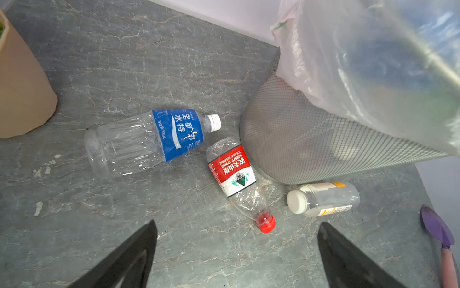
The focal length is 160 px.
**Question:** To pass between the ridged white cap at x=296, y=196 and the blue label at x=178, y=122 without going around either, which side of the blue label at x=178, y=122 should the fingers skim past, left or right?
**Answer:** right

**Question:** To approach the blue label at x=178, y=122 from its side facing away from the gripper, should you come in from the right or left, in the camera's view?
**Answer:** left

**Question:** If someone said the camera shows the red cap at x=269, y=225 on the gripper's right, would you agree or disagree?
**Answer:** agree

